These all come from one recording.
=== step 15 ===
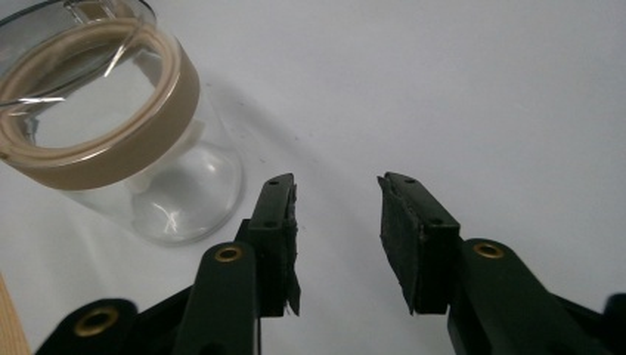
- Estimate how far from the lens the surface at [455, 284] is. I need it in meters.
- Maybe 0.070 meters.
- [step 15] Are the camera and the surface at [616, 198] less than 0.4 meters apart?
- Yes
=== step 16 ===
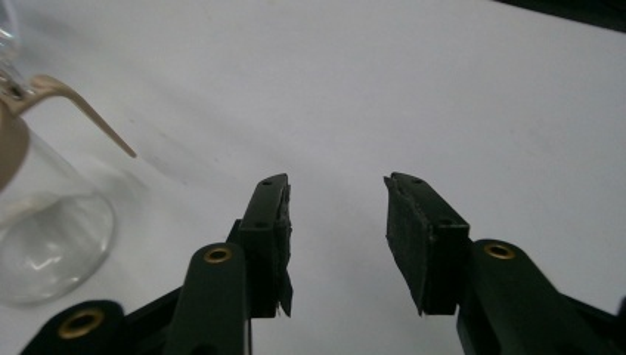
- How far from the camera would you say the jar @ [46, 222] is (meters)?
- The camera is 0.211 meters from the jar @ [46, 222].
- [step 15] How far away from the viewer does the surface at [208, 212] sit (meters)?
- Maybe 0.194 meters.
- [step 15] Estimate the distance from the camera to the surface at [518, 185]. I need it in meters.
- The camera is 0.183 meters from the surface at [518, 185].
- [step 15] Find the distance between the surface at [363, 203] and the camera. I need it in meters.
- The surface at [363, 203] sits about 0.187 meters away.
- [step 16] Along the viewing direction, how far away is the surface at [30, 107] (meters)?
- The camera is 0.153 meters from the surface at [30, 107].
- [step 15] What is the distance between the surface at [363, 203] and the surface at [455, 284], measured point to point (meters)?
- Looks like 0.118 meters.
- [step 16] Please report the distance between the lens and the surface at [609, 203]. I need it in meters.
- 0.198 meters or so.
